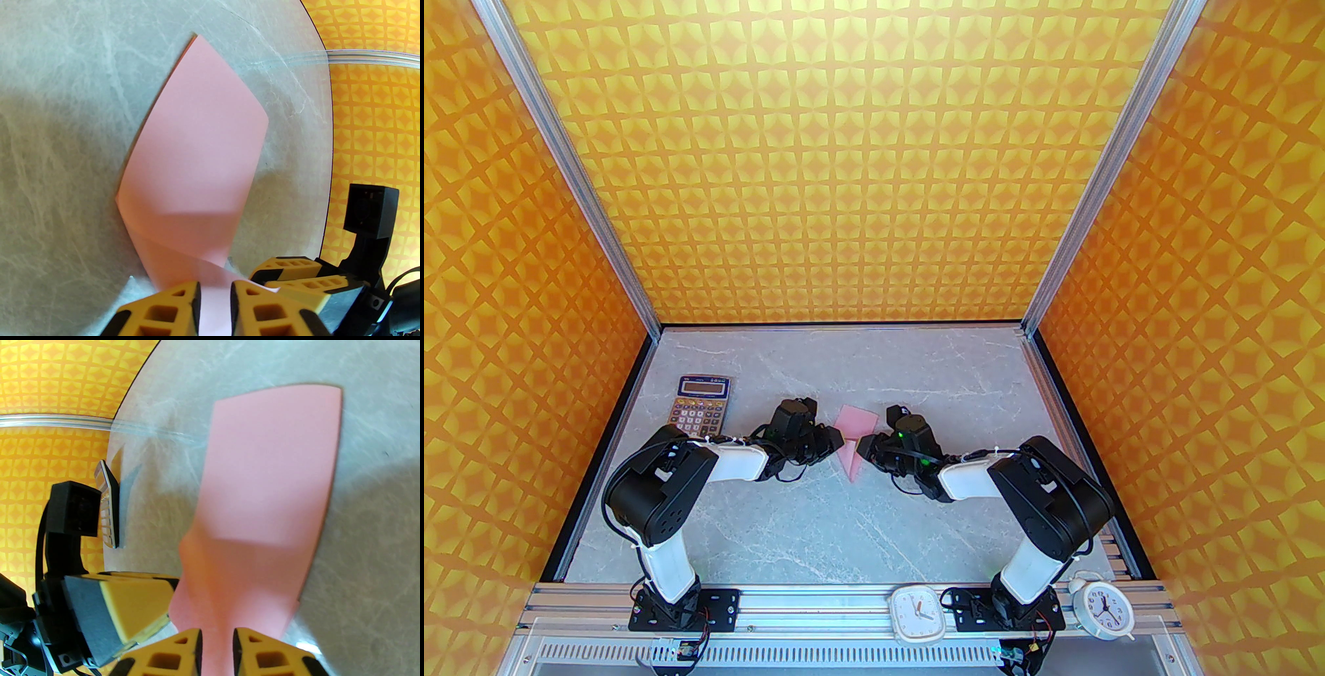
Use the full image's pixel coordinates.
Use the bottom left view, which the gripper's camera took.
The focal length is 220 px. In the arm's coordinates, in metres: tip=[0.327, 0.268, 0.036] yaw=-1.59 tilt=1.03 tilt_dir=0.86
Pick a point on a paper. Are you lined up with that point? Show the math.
Paper: pixel (269, 487)
Where the gripper would land if lowered vertically: (266, 614)
Error right in the image ~ 0.004 m
Error up in the image ~ 0.068 m
Image right, in the arm's axes = (cos(yaw), sin(yaw)) = (cos(-1.59), sin(-1.59)) = (-0.019, -1.000)
Image up, in the arm's axes = (-sin(yaw), cos(yaw)) = (1.000, -0.019)
Move = error right * image right + error up * image up = 0.004 * (-0.019, -1.000) + 0.068 * (1.000, -0.019) = (0.068, -0.005) m
New position = tip + move = (0.327, 0.268) + (0.068, -0.005) = (0.395, 0.263) m
Distance to move = sqrt(0.068**2 + (-0.005)**2) = 0.068 m
Lined up (within 0.02 m)? 0.068 >= 0.02, so no
